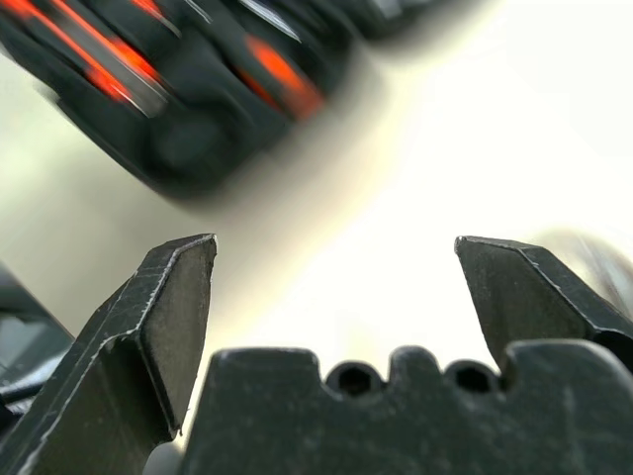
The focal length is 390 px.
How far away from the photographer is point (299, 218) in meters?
0.192

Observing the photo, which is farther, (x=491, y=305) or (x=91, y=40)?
(x=91, y=40)

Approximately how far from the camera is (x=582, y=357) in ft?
0.166

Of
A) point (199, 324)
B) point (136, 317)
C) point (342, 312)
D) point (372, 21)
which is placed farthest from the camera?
point (372, 21)

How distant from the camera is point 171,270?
0.071 metres

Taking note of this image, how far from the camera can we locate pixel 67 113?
0.188 meters

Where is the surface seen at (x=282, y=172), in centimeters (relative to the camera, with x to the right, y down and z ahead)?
(-1.5, -3.2, 19.8)

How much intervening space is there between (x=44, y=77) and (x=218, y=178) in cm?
10.2

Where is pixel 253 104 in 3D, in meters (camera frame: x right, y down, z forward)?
(-0.028, -0.064, 0.190)

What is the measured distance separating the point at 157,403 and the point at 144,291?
1.8cm

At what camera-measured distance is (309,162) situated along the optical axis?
19.9 centimetres

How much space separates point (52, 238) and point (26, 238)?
14 millimetres

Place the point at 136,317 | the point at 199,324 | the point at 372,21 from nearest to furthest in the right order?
the point at 136,317
the point at 199,324
the point at 372,21

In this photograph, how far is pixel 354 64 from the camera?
0.215 metres

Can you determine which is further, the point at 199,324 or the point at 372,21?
the point at 372,21

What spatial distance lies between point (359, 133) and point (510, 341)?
14.5 cm

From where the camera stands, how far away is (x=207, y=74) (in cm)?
19.7

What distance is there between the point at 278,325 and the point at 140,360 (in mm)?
121

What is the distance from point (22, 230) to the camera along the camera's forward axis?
0.197 m

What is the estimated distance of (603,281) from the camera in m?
0.169

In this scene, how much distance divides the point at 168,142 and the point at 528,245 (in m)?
0.165

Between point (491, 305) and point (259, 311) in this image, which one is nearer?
point (491, 305)

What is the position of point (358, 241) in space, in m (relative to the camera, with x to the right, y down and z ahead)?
(0.022, 0.003, 0.187)
